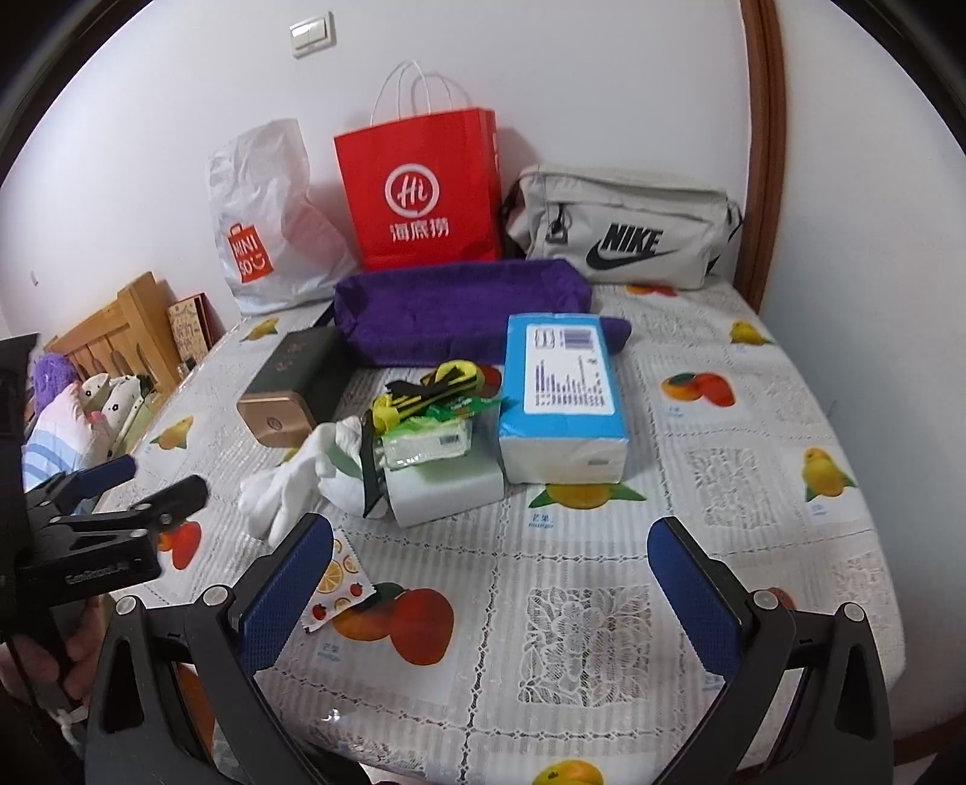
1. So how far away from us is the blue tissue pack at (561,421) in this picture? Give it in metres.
0.249m.
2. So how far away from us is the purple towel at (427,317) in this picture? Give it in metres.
0.479m.
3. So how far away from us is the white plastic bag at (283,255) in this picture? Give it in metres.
0.476m.
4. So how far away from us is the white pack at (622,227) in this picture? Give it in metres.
0.463m.
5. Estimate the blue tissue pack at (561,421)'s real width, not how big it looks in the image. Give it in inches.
3.3in.
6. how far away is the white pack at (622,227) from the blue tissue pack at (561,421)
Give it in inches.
14.7in.
